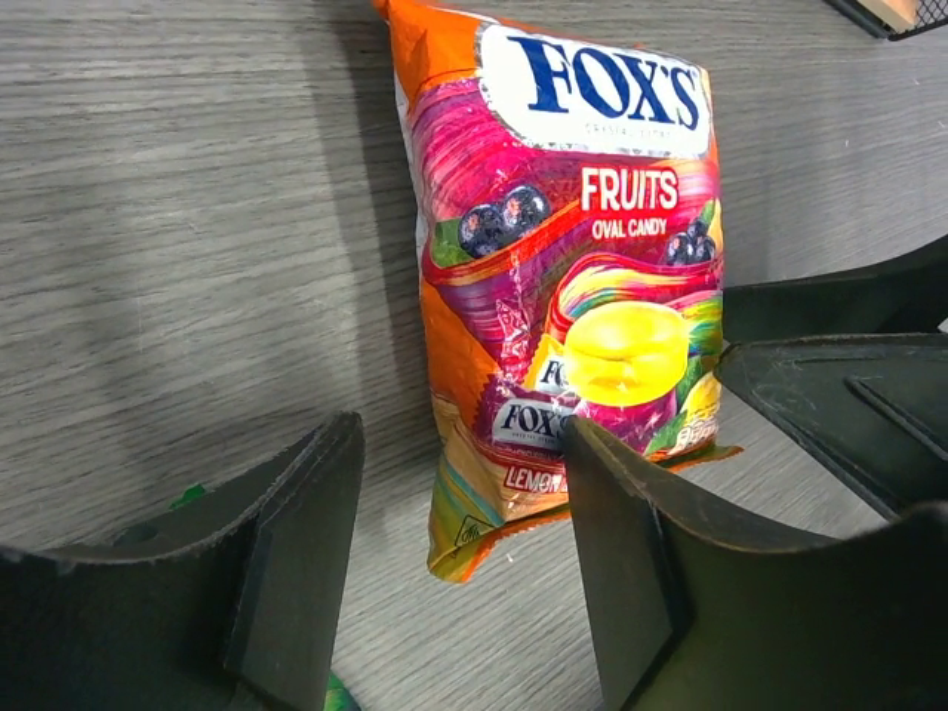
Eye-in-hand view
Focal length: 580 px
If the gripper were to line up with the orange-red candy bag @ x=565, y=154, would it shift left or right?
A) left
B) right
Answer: B
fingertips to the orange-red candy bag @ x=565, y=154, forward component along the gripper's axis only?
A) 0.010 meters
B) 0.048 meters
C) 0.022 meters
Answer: B
